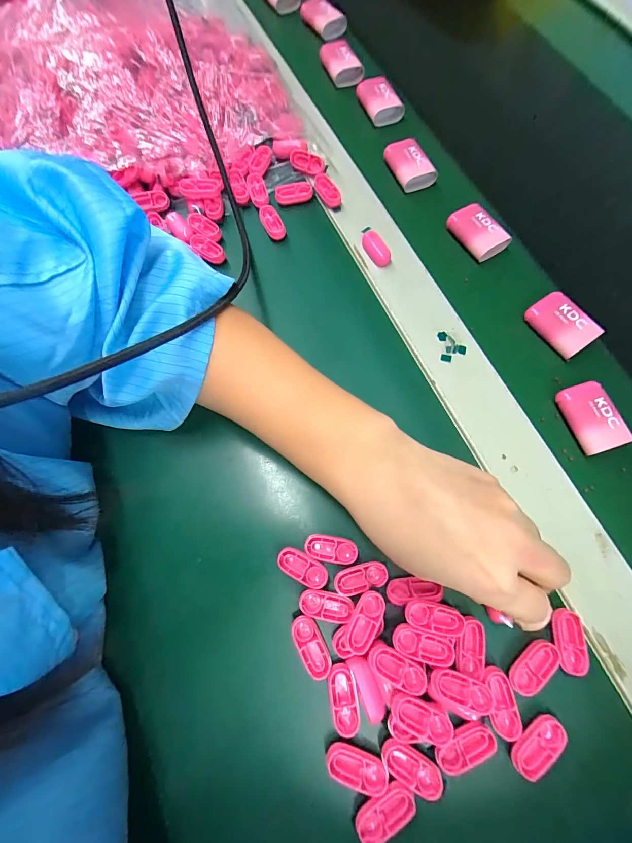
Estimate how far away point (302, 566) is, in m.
0.219
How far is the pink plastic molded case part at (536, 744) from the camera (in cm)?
19.1
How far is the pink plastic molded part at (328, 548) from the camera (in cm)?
22.5
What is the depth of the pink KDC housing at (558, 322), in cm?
27.9
